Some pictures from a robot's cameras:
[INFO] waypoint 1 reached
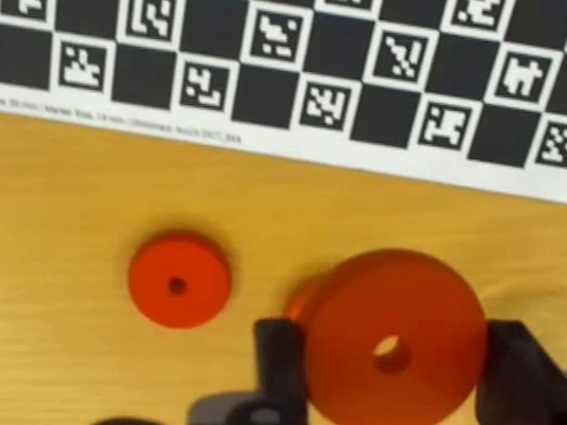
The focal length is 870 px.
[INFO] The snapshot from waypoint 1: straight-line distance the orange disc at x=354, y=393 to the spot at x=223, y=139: 0.141 m.
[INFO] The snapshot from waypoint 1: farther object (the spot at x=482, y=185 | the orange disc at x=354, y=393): The spot at x=482, y=185.
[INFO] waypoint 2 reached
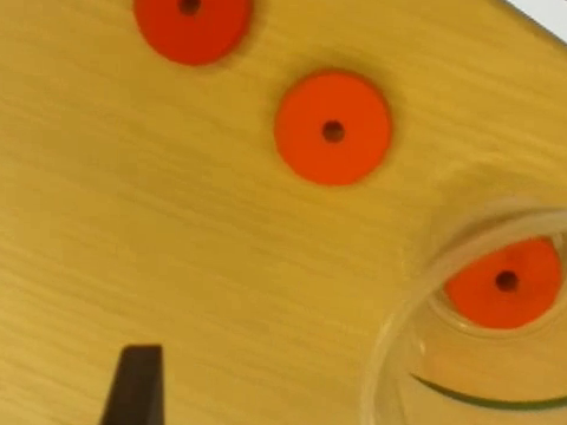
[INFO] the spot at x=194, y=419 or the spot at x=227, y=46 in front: The spot at x=227, y=46.
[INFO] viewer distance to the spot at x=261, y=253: 0.303 m.
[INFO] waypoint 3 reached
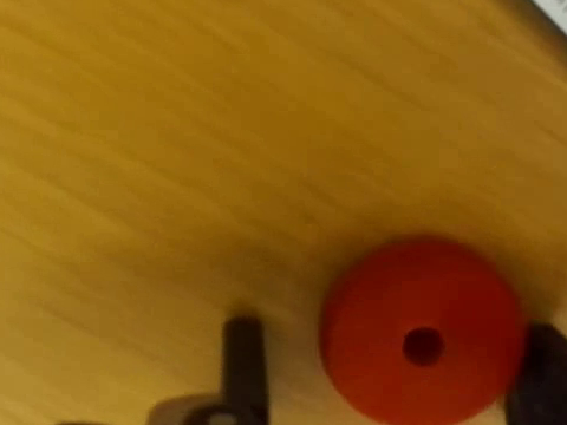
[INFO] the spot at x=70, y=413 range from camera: 0.168 m.
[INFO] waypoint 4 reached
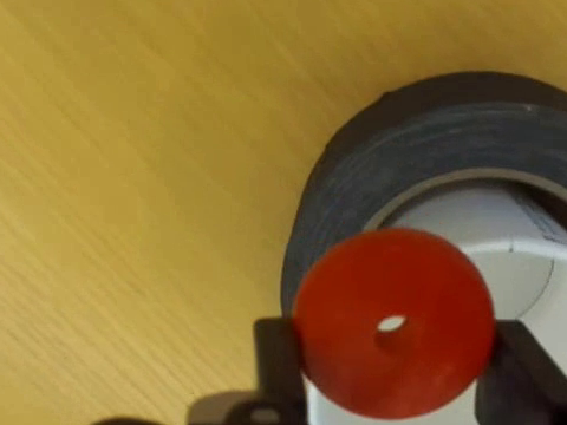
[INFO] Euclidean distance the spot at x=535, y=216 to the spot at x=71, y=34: 0.169 m.
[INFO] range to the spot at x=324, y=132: 0.303 m.
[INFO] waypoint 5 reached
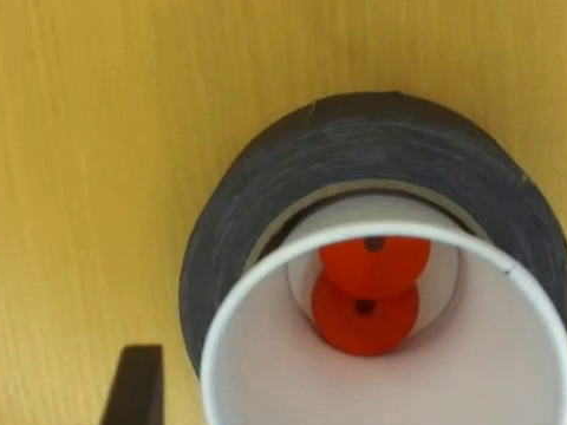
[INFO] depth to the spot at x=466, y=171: 0.256 m.
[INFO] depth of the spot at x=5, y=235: 0.323 m.
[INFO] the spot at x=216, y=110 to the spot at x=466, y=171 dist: 0.094 m.
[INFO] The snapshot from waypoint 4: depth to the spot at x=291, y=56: 0.296 m.
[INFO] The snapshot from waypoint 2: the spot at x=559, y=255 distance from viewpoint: 0.295 m.
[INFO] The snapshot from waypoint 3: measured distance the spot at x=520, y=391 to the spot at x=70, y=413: 0.087 m.
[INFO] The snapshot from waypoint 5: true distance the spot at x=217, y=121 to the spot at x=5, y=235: 0.093 m.
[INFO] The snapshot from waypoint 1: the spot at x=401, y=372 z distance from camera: 0.166 m.
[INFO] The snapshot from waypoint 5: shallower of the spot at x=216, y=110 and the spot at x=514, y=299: The spot at x=514, y=299.
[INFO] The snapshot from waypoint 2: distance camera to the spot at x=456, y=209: 0.293 m.
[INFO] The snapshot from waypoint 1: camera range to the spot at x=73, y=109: 0.284 m.
